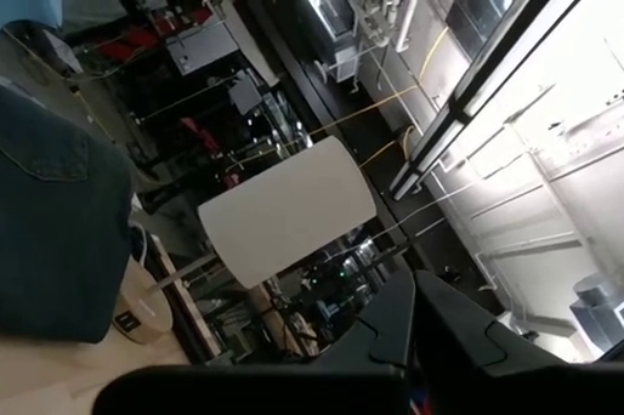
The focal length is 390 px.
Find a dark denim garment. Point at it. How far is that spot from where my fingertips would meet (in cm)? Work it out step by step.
Where the fingertips would meet: at (408, 290), depth ~ 11.0 cm
Dark denim garment: at (54, 171), depth ~ 39.0 cm
Forward = object depth - fingertip depth = 39.0 - 11.0 = 28.0 cm
Right of the fingertips ~ -32.9 cm
Down from the fingertips ~ -7.0 cm
Distance = sqrt(forward**2 + right**2 + down**2) = sqrt(28.0**2 + (-32.9)**2 + (-7.0)**2) = 43.8 cm
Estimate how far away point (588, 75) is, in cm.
235.3
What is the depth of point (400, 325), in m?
0.072
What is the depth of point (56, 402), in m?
0.392
